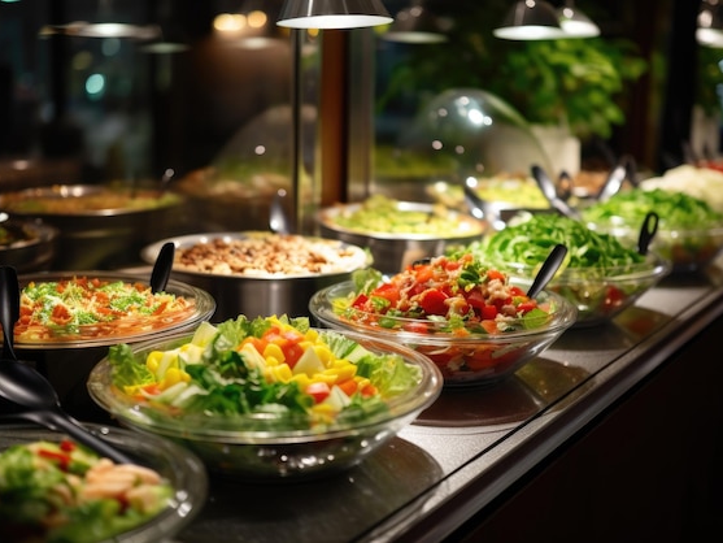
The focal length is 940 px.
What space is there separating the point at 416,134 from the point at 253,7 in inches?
30.2

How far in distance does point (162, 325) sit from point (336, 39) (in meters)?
1.65

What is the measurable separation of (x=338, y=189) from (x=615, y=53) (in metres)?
1.71

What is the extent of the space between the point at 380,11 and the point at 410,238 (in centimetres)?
76

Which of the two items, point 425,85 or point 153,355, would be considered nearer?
point 153,355

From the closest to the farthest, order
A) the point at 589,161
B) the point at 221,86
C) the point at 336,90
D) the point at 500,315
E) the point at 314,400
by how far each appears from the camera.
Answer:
the point at 314,400
the point at 500,315
the point at 221,86
the point at 336,90
the point at 589,161

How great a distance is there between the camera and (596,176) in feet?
12.5

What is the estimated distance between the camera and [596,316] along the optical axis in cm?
215

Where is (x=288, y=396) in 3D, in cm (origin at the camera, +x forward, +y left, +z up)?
(121, 9, -16)

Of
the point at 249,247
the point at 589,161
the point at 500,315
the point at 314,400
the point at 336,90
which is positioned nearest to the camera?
the point at 314,400

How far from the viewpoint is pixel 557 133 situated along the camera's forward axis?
146 inches

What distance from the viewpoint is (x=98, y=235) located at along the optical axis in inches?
85.4

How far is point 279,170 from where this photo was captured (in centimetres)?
268

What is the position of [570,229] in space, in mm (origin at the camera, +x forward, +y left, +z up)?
(2245, -499, 101)

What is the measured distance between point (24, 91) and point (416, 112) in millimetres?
1588

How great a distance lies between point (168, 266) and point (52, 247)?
0.38 metres

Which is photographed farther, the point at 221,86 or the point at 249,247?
the point at 221,86

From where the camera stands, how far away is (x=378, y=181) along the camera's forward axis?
3.08m

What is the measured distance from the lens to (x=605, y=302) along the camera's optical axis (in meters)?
2.14

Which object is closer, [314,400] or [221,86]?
[314,400]

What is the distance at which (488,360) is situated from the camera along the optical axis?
1626 millimetres

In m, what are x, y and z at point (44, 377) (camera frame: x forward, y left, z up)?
(1.39, 0.46, -0.16)

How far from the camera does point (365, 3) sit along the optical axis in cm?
168
